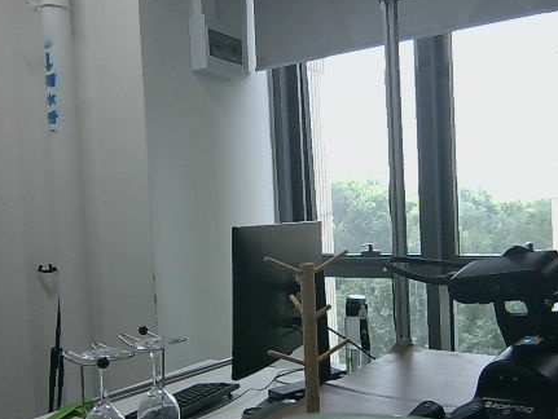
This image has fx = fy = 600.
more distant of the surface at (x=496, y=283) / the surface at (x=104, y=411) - The surface at (x=104, y=411).
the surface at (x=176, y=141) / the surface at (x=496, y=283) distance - 2347 mm.
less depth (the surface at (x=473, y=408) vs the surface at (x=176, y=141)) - The surface at (x=473, y=408).
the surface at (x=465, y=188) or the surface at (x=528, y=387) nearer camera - The surface at (x=528, y=387).
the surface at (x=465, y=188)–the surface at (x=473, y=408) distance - 2577 mm.
